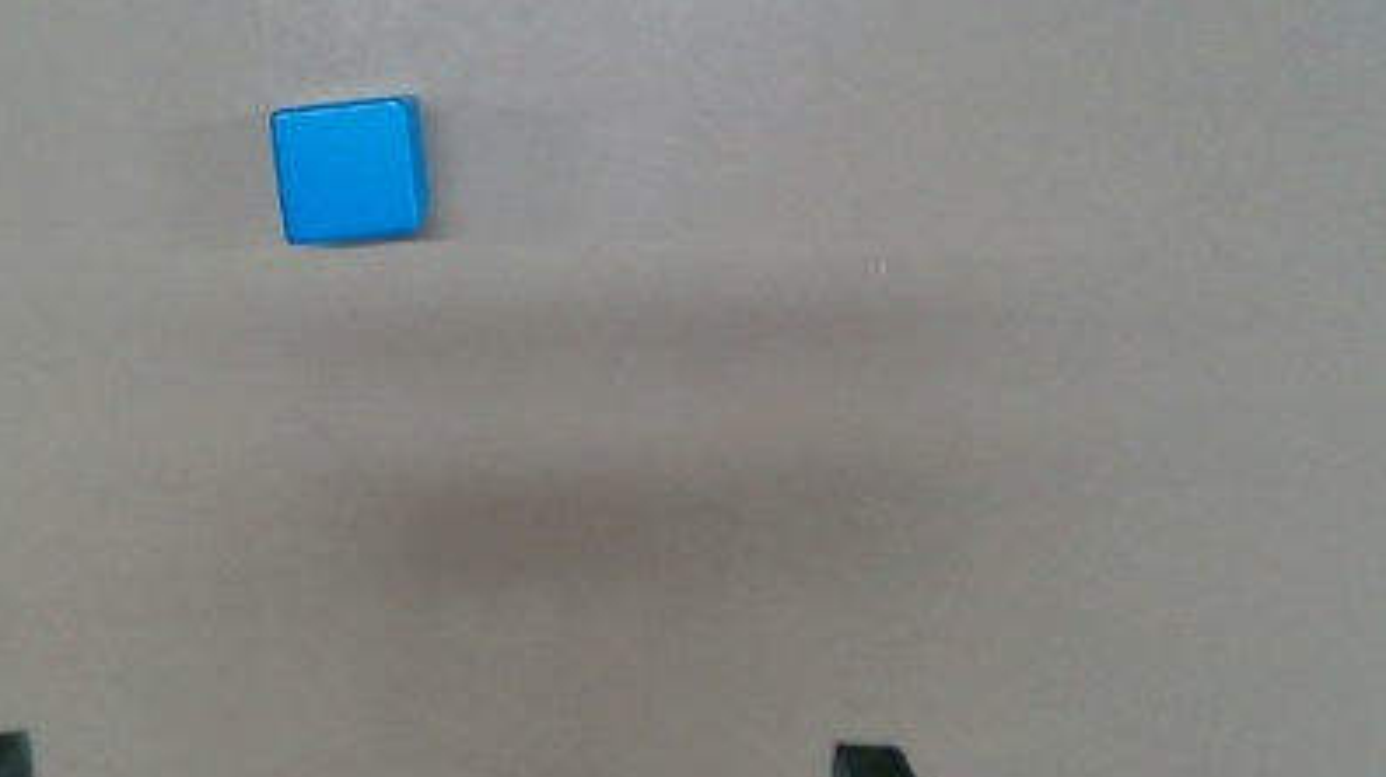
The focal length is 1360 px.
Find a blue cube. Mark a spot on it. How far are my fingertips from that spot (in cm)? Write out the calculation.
Where the fingertips would meet: pixel (444, 771), depth ≈ 16.4 cm
Blue cube: pixel (351, 159), depth ≈ 49.4 cm
Ahead = object depth − fingertip depth = 49.4 − 16.4 = 33.0 cm
Right of the fingertips ≈ -5.6 cm
Down from the fingertips ≈ -10.3 cm
Straight-line distance = √(ahead² + right² + down²) = √(33.0² + (-5.6)² + (-10.3)²) = 35.0 cm
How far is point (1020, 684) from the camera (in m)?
0.57
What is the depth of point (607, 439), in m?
0.56
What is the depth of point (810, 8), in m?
0.53
